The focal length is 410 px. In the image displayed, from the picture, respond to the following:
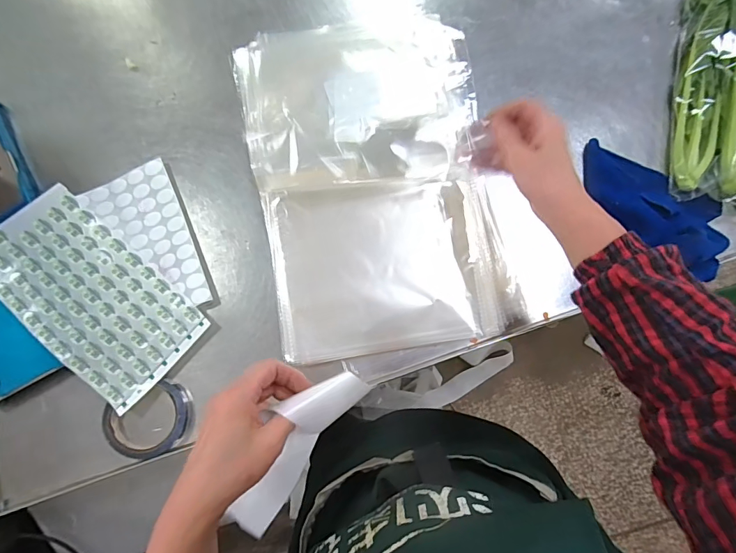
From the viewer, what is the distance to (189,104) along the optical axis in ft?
1.908

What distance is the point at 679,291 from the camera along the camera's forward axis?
295 mm

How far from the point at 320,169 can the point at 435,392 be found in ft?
2.638

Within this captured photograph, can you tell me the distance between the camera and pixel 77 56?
0.601 metres

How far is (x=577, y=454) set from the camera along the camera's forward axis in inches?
44.52

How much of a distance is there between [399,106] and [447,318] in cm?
27.7

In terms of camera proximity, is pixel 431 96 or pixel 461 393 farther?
pixel 461 393

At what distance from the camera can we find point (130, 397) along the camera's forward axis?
48.2cm

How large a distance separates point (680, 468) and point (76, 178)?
2.338 feet

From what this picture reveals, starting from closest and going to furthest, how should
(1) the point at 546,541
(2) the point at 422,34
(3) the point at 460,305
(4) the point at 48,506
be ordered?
(1) the point at 546,541 < (3) the point at 460,305 < (2) the point at 422,34 < (4) the point at 48,506

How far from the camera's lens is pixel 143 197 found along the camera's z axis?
0.544 meters

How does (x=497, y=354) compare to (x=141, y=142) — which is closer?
(x=141, y=142)

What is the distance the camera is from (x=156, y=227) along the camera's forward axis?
21.13 inches

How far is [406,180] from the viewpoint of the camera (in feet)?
1.691

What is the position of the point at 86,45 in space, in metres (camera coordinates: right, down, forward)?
(-0.394, -0.324, 0.605)

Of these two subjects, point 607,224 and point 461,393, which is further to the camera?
point 461,393

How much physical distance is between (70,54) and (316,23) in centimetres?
34.6

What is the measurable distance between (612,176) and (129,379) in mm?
635

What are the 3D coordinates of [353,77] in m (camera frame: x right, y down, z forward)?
(-0.017, -0.257, 0.541)

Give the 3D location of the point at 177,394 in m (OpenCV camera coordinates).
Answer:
(-0.220, 0.138, 0.487)

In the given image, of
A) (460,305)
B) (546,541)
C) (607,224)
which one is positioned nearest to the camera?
(546,541)

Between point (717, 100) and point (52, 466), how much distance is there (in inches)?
36.40

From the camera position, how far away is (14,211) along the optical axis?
0.526 metres
